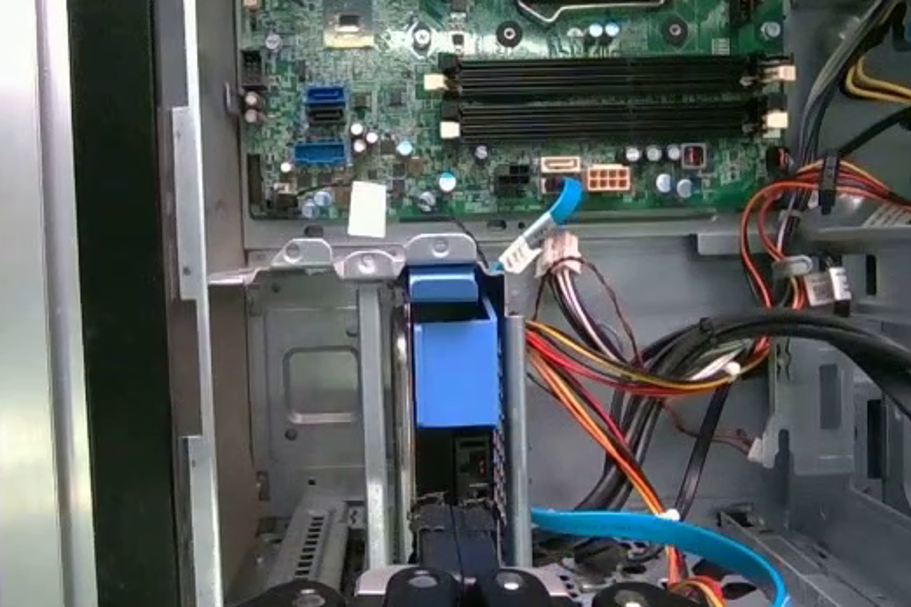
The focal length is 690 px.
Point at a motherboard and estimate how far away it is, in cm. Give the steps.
Pixel: (482, 25)
Endpoints: (241, 31), (782, 31)
Apparent size = 782 - 241 = 541 px
True size: about 24.6 cm
Distance = focal length * true size / apparent size = 690 * 24.6 / 541 = 31.4 cm
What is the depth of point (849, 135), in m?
0.326
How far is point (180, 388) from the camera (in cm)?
16.0
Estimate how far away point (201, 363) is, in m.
0.164
